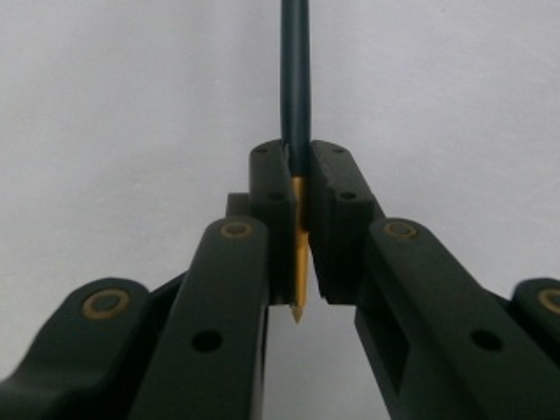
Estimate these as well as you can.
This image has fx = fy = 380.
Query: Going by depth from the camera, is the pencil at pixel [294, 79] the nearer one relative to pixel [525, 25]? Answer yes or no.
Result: yes
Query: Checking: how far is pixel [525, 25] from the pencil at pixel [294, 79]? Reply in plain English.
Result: The direct distance between pixel [525, 25] and the pencil at pixel [294, 79] works out to 10.3 cm.
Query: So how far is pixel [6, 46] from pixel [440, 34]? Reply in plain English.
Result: The real-world distance between pixel [6, 46] and pixel [440, 34] is approximately 15.6 cm.
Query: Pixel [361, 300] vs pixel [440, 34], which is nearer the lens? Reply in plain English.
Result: Of pixel [361, 300] and pixel [440, 34], the camera is closer to pixel [361, 300].
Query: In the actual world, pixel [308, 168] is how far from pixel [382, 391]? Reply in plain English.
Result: The direct distance between pixel [308, 168] and pixel [382, 391] works out to 5.8 cm.
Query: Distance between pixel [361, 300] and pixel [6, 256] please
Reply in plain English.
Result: Going straight from pixel [361, 300] to pixel [6, 256] covers 12.6 cm.
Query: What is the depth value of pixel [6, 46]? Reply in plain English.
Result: From the lens, pixel [6, 46] is about 13.2 cm away.
